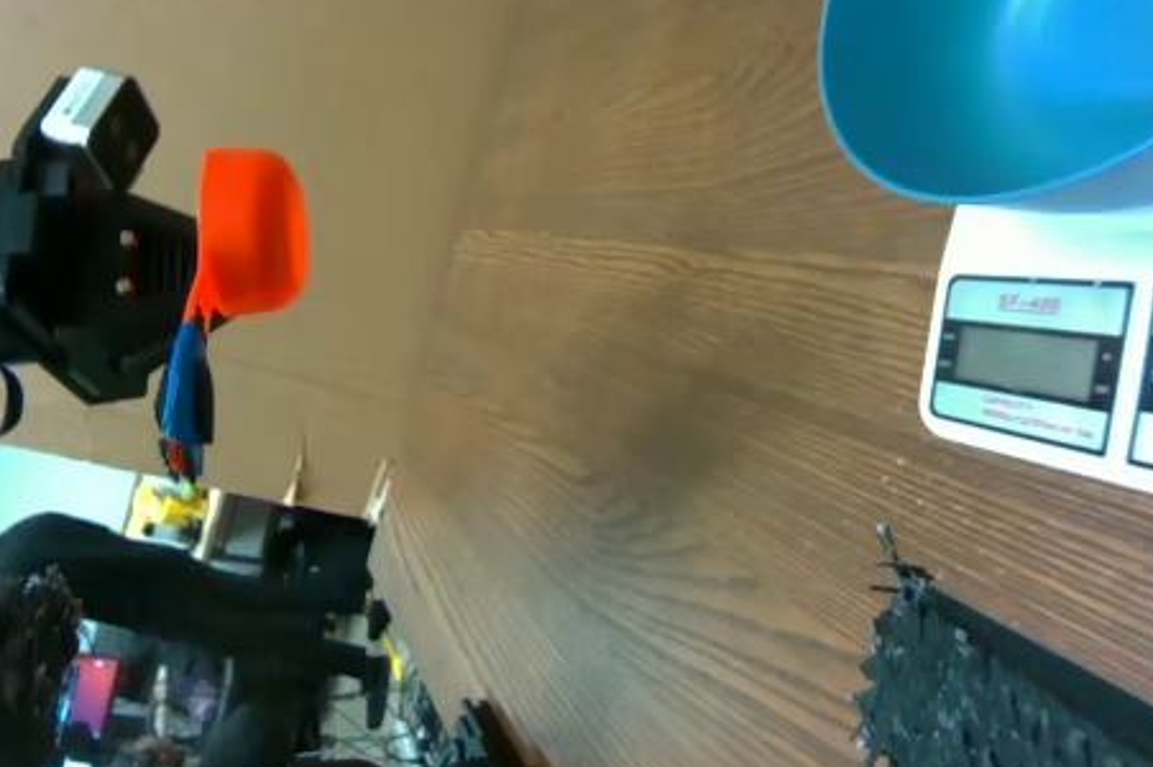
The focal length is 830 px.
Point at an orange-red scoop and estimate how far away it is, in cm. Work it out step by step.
Pixel: (251, 205)
Edges: (243, 312), (263, 152)
Span in pixels = sqrt((263 - 243)^2 + (312 - 152)^2) = 161 px
Real span: about 5.8 cm
Depth = focal length * real span / span in pixels = 830 * 5.8 / 161 = 29.9 cm
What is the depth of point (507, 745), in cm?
57.7
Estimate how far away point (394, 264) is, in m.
0.958
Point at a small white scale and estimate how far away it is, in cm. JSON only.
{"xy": [1115, 356], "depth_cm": 25.9}
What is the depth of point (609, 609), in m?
0.510
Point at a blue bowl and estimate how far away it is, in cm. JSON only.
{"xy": [1064, 11], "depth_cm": 28.0}
